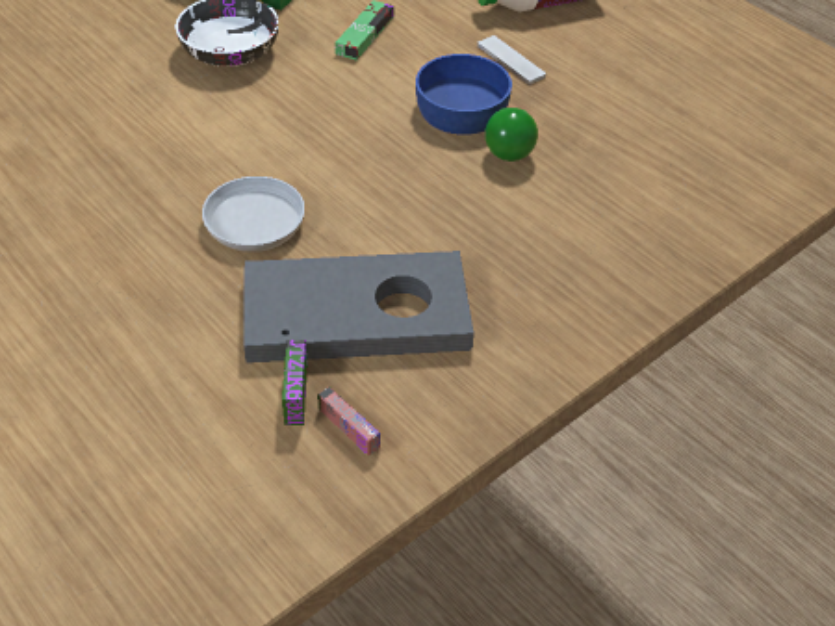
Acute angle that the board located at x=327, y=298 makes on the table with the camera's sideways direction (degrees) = 6°
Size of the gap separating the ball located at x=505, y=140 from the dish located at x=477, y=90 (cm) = 1 centimetre
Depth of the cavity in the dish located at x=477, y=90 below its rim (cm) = 2 centimetres
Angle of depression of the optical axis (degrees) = 48°
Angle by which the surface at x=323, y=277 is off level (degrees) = 0°
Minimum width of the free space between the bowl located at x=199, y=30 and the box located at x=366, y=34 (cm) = 5 centimetres
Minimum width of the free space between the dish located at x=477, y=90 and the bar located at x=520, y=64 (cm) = 3 centimetres
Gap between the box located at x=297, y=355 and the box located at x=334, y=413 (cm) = 1 centimetre
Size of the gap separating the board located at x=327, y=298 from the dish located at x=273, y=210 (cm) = 2 centimetres
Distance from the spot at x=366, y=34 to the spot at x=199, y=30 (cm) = 16 centimetres
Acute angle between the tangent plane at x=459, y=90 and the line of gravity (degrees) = 90°
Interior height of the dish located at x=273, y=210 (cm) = 1 centimetre
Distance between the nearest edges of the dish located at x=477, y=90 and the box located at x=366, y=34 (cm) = 8 centimetres
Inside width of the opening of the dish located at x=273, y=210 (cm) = 8 centimetres
